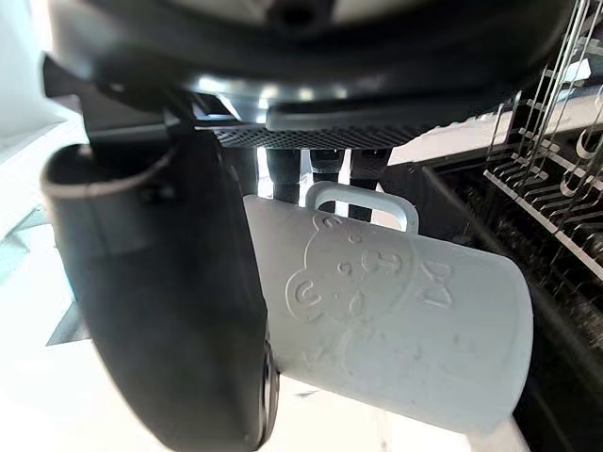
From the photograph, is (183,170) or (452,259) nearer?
(183,170)

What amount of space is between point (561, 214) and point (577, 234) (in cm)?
3.8

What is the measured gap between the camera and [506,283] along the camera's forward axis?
0.083 m

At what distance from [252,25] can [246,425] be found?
7.6 centimetres

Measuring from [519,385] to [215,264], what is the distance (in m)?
0.078

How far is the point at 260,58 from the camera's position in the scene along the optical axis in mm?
43

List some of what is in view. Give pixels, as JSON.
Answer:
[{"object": "handle", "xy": [363, 199]}]

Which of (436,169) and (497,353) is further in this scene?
(436,169)

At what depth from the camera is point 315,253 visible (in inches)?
3.75

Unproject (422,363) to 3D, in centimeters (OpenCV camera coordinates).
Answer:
(3.0, 3.4, 7.2)

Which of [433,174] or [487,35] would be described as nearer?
[487,35]

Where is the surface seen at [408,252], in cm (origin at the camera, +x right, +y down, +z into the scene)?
(3.3, 0.7, 9.1)

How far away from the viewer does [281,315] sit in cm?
8.3

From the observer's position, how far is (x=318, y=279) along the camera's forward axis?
0.089m

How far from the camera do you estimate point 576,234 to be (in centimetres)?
36.8

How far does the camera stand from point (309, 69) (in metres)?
0.045

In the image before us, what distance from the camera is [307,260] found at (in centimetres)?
9.4

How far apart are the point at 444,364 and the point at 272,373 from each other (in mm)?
44
